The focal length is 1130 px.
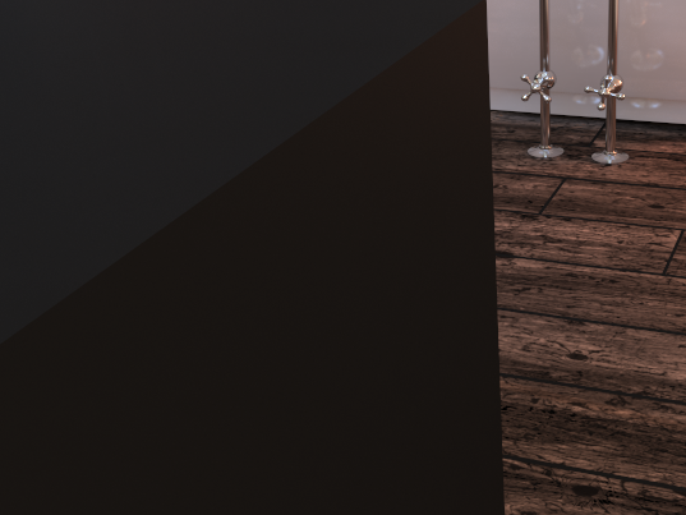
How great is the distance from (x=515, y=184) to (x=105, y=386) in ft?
6.93

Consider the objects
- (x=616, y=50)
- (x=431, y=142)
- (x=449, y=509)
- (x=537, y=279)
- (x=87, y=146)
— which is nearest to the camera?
(x=87, y=146)

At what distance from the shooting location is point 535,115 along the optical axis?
2.93 metres

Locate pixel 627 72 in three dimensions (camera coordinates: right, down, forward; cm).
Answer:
(68, -44, 267)

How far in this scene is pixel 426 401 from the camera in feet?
2.77

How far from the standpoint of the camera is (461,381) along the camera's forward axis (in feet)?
3.01

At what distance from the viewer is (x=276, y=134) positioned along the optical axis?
596mm

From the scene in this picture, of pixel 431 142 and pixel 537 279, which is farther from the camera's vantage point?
pixel 537 279

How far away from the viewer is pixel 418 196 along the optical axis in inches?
30.2

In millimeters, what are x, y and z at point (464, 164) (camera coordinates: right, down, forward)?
(91, -70, 846)

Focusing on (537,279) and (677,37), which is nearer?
(537,279)

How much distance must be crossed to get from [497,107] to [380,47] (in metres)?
2.23

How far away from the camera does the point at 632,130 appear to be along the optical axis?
2773mm

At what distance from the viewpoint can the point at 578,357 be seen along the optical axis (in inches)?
72.6

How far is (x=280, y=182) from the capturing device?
0.59 meters

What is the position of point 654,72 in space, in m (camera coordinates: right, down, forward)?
(0.74, -0.44, 2.64)

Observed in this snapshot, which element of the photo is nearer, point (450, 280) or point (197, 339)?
point (197, 339)

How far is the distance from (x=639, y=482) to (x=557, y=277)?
2.03ft

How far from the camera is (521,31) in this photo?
8.85ft

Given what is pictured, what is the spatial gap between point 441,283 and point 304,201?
24cm

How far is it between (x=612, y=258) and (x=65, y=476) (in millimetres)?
1802

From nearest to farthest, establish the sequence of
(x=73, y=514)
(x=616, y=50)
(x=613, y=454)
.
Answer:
(x=73, y=514)
(x=613, y=454)
(x=616, y=50)

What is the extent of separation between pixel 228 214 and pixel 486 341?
0.46 metres
